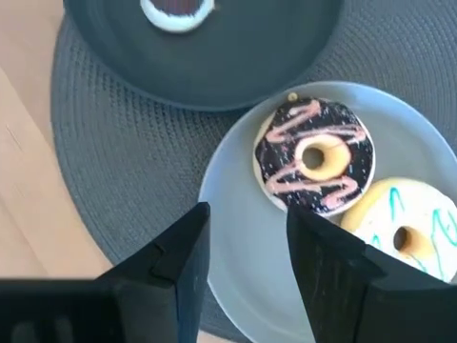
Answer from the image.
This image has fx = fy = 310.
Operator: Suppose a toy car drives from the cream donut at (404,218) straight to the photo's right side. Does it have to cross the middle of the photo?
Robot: No
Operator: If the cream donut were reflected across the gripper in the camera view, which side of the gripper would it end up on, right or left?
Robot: Left
